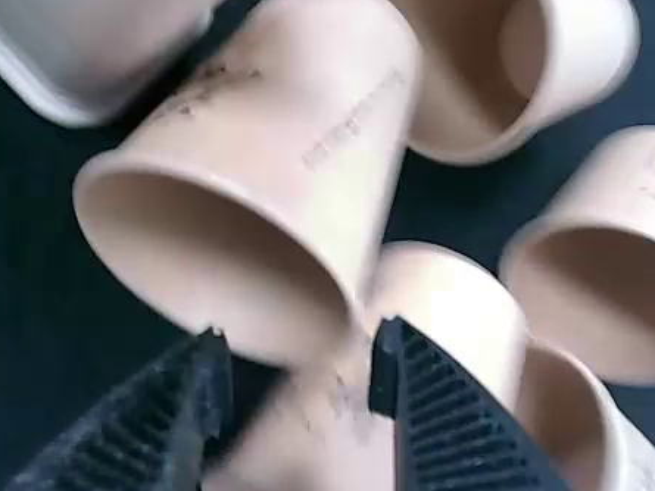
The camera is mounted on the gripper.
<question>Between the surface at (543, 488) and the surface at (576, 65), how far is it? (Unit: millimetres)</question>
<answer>The straight-line distance between the surface at (576, 65) and the surface at (543, 488) is 162 mm.</answer>
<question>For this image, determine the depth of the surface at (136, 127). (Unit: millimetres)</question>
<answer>The surface at (136, 127) lies at roughly 198 mm from the camera.</answer>
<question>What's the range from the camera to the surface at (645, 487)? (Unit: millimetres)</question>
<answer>In this image, the depth of the surface at (645, 487) is roughly 196 mm.</answer>
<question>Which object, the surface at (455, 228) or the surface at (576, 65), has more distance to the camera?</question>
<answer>Ranking the surface at (455, 228) and the surface at (576, 65) by depth, the farther comes out as the surface at (455, 228).</answer>
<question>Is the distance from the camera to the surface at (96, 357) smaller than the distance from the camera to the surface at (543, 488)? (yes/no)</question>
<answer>no</answer>
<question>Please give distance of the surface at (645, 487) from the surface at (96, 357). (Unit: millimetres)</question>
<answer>The 3D distance between the surface at (645, 487) and the surface at (96, 357) comes to 163 mm.</answer>
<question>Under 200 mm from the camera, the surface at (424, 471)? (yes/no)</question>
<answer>yes</answer>
